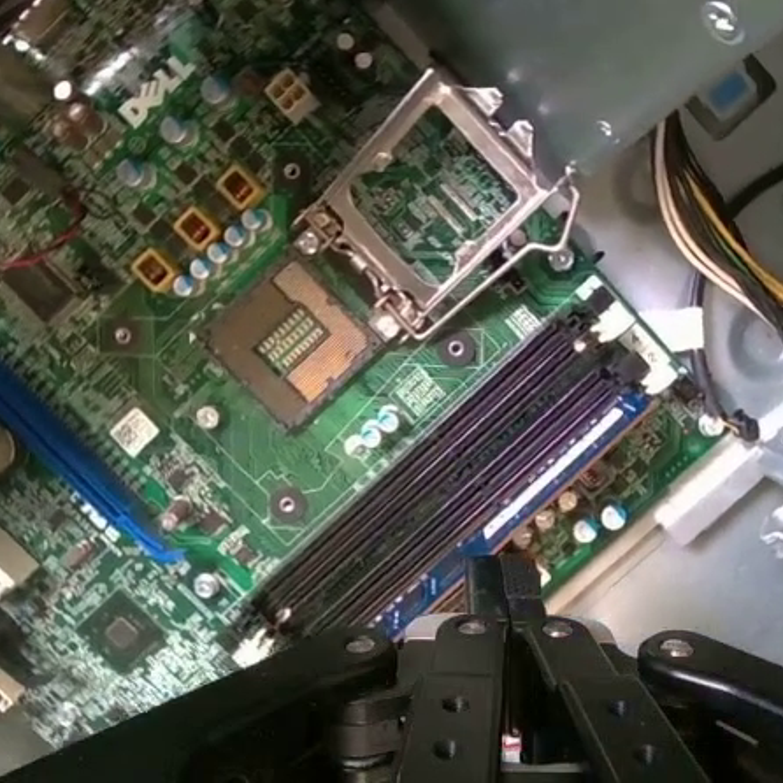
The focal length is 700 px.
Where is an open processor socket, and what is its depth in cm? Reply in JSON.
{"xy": [294, 341], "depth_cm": 22.0}
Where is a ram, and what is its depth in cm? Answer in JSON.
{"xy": [555, 466], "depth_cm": 20.5}
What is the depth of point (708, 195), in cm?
20.9
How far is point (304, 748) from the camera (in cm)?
9.7
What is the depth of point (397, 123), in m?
0.193
